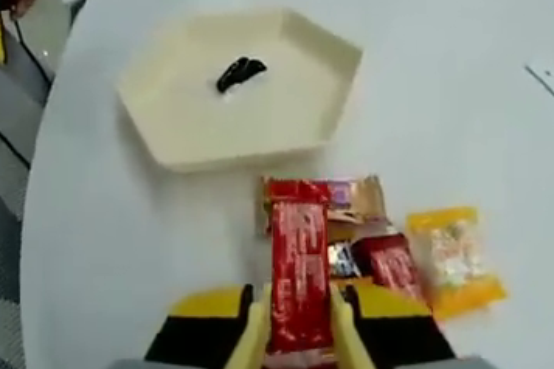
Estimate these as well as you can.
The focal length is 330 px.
If a scanner swept across the photo starting from its right edge, which would it reach first, the red snack packet @ column 300, row 259 or the yellow-orange packet @ column 444, row 239?
the yellow-orange packet
Which side of the red snack packet @ column 300, row 259, right or left in the camera view, faces away from the yellow-orange packet @ column 444, row 239?
left
